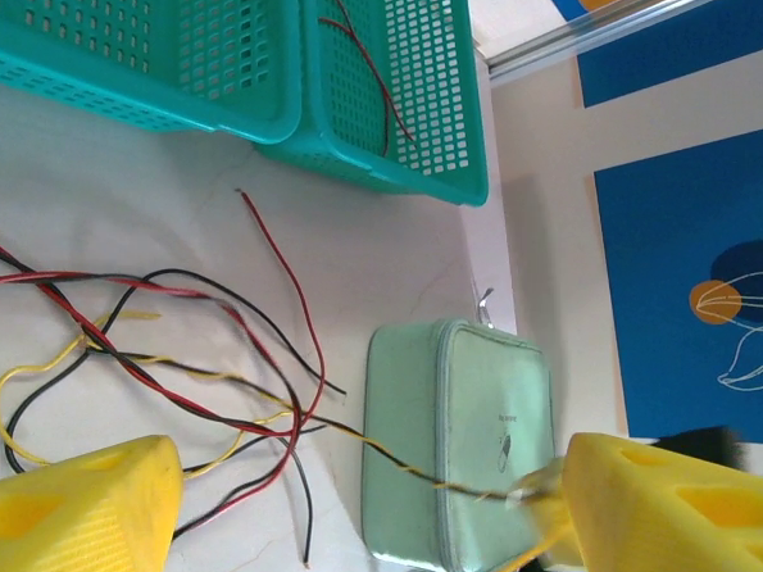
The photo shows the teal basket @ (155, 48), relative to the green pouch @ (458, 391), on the left.
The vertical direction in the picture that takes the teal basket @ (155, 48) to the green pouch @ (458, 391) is down.
